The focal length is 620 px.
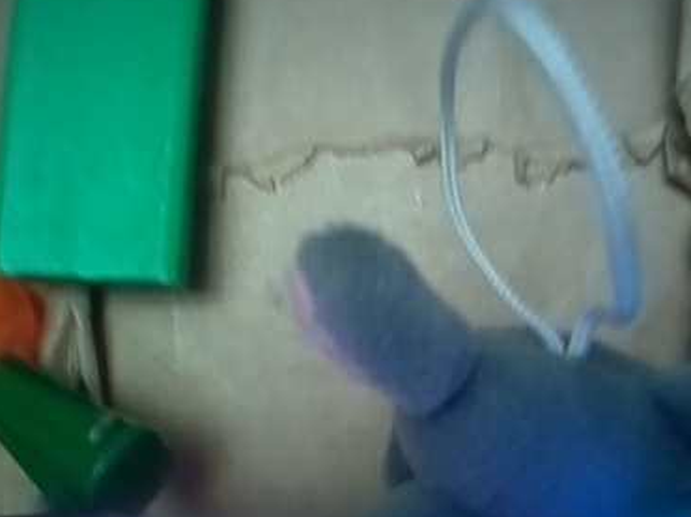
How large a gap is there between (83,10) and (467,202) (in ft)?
0.23

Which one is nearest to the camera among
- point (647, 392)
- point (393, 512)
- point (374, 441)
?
point (647, 392)

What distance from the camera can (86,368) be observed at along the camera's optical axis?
10.8 centimetres

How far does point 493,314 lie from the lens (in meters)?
0.11

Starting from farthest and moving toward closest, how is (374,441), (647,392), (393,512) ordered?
(374,441) → (393,512) → (647,392)

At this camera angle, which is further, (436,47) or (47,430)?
(436,47)

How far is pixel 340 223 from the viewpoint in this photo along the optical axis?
0.11 m

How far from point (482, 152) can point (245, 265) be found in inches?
1.82

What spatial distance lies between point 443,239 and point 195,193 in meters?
0.04

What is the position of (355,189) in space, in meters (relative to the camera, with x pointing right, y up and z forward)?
(0.002, 0.012, 0.111)

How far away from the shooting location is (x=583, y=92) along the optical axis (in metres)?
0.11

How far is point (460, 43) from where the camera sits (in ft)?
0.37

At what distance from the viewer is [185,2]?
0.10m

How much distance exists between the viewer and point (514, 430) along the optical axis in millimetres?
65

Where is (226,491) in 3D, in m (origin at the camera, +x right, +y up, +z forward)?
(-0.022, -0.042, 0.109)

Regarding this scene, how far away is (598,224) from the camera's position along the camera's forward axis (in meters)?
0.11

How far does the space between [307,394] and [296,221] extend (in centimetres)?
3.1

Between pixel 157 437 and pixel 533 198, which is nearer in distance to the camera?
pixel 157 437

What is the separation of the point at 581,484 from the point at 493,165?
61 millimetres

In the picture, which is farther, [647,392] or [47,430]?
[47,430]

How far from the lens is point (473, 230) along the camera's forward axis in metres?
0.11

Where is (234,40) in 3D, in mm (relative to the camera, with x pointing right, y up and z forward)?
(-20, 39, 117)

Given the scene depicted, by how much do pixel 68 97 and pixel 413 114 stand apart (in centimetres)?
5.6
